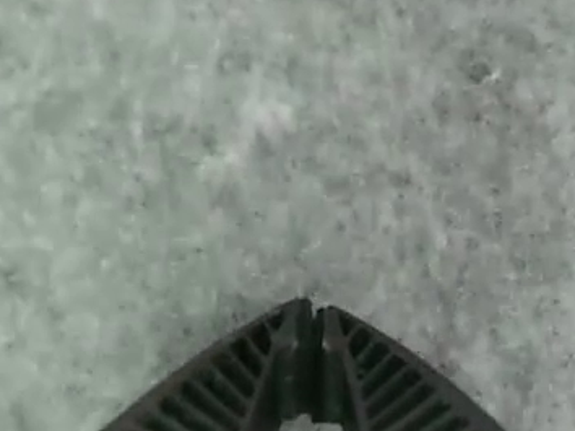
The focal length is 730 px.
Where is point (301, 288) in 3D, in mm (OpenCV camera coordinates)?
(2, 13, 129)

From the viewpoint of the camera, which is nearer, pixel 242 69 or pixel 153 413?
pixel 153 413

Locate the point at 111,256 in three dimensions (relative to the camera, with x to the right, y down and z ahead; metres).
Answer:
(-0.029, 0.007, 0.124)

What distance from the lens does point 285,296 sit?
0.421ft

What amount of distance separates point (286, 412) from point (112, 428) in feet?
0.10

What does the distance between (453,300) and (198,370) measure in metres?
0.05

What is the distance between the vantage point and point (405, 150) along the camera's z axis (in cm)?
13.1

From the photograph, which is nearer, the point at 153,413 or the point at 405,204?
the point at 153,413

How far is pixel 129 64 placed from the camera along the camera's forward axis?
12.5 cm

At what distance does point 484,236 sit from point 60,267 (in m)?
0.07

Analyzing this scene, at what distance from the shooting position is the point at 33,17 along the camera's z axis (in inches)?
4.84

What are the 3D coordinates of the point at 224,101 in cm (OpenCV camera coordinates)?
(-1.1, -1.9, 12.7)

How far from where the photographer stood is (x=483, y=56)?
0.13 m

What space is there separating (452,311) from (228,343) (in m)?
0.04

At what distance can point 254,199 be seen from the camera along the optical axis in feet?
0.42

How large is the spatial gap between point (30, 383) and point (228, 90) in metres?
0.06

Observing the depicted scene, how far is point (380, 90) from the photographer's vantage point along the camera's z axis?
0.429 feet

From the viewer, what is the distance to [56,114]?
0.12 m

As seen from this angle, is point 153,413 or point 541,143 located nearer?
point 153,413

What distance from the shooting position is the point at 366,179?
0.428 ft

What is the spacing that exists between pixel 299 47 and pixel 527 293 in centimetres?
6.2
